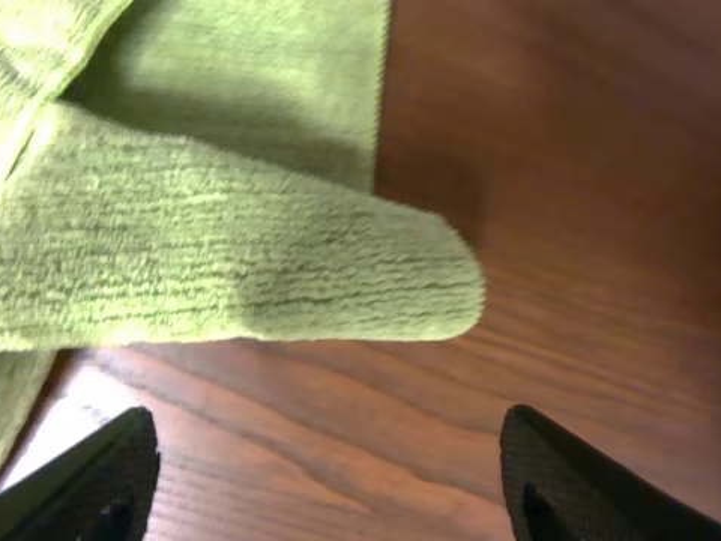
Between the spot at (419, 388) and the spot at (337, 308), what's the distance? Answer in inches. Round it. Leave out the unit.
3
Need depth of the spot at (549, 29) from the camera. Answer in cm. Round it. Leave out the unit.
19
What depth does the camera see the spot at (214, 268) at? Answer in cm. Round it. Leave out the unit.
13
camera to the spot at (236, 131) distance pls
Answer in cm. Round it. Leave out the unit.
18
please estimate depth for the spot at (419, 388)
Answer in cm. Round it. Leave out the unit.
20
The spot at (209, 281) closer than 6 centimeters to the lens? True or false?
false
